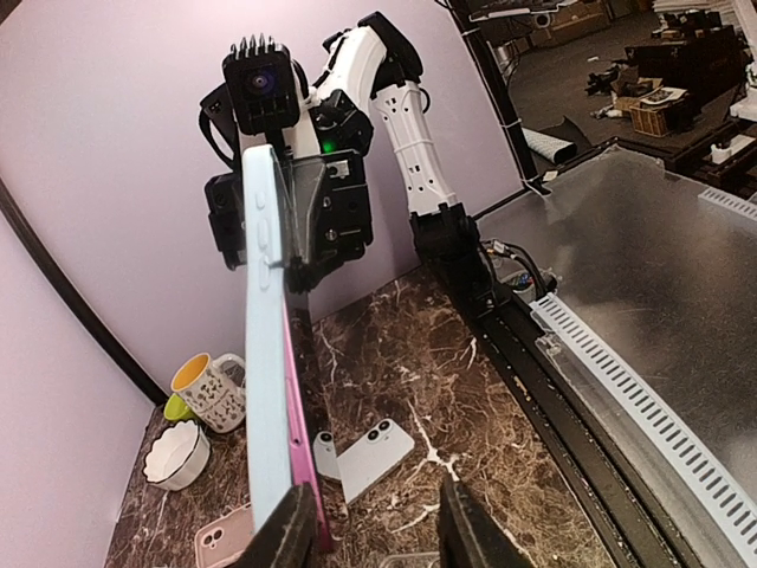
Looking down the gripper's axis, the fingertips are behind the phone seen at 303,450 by 0.5 in.
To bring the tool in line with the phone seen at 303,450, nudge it left.
